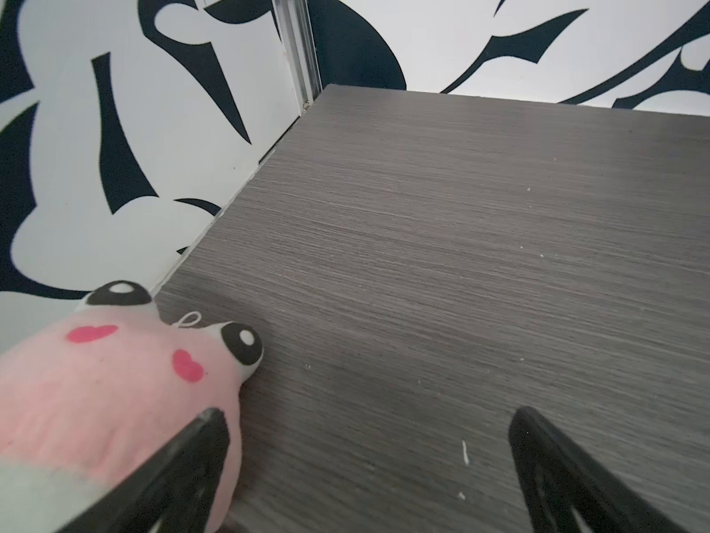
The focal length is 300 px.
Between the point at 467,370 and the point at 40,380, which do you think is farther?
the point at 467,370

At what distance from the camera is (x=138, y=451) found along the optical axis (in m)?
0.109

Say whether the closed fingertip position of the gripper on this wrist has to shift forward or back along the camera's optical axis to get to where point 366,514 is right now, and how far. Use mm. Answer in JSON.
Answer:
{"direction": "forward", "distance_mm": 54}

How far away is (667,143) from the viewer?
0.303 m

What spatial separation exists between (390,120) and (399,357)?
0.300m

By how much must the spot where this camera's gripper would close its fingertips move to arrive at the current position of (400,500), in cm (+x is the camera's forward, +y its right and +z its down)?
(5.6, 2.1, 6.2)

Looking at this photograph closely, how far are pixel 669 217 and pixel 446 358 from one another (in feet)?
0.753

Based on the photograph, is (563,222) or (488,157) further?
(488,157)

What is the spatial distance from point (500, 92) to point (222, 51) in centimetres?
35.7

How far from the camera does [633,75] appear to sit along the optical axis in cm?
34.4

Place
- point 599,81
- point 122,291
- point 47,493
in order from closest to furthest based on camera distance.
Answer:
1. point 47,493
2. point 122,291
3. point 599,81

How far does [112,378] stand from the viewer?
0.116 metres

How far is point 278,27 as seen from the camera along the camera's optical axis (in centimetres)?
39.3

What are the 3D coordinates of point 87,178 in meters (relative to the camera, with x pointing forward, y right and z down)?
(0.245, -0.219, -0.068)

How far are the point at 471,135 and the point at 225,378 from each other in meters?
0.342

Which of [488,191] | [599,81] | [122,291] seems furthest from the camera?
[599,81]

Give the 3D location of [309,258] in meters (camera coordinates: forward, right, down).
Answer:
(0.254, -0.038, -0.007)

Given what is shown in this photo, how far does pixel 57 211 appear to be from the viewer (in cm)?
23.3

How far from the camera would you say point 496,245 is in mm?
242

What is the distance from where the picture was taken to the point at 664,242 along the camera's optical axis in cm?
22.8

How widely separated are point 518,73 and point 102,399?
0.494 m

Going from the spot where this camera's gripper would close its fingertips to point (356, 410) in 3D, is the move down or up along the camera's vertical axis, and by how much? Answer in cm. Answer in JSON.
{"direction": "down", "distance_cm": 3.2}

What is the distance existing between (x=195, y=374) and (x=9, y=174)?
0.205 m

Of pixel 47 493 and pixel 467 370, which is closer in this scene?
pixel 47 493

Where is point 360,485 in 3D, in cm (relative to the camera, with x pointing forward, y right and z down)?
(15.8, 0.3, 10.6)

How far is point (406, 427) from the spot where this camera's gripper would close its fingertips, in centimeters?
8.8

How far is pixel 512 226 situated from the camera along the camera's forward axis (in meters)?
0.252
